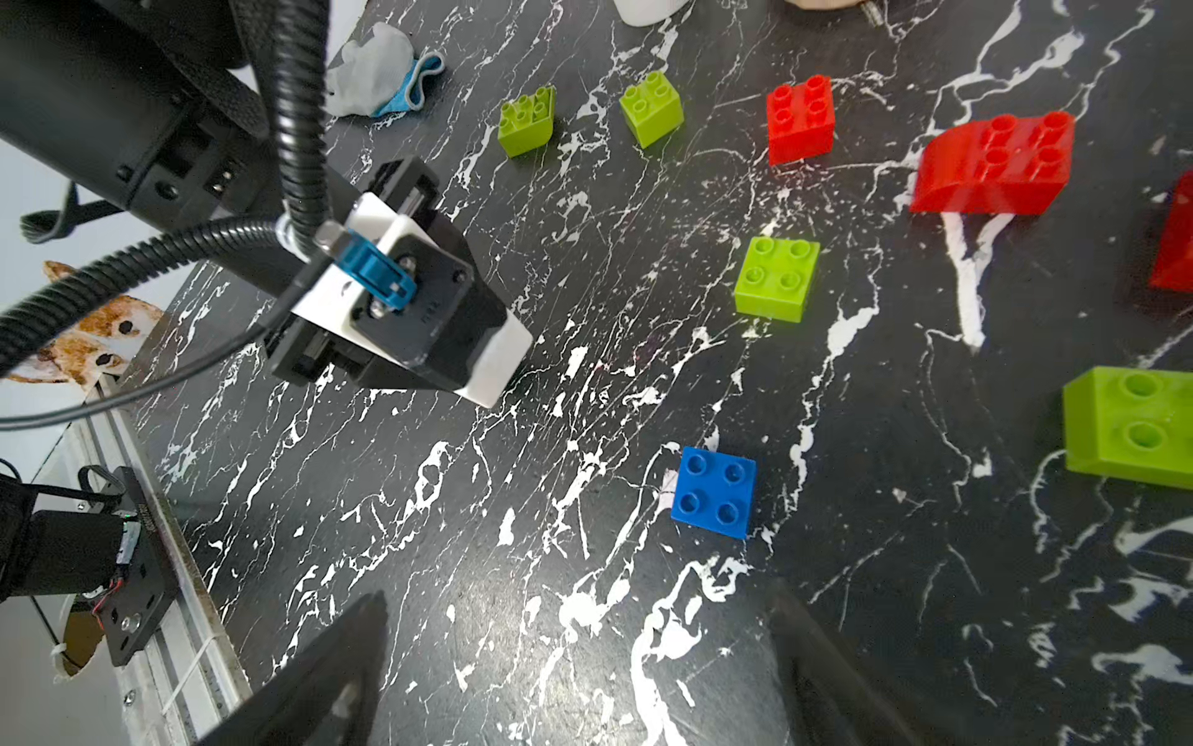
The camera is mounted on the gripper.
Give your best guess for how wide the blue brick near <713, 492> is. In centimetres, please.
3.2
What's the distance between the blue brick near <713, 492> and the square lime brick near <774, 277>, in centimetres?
10.0
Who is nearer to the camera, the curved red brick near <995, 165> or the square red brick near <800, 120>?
curved red brick
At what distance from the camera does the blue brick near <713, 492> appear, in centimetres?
18.3
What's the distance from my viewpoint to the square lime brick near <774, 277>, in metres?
0.202
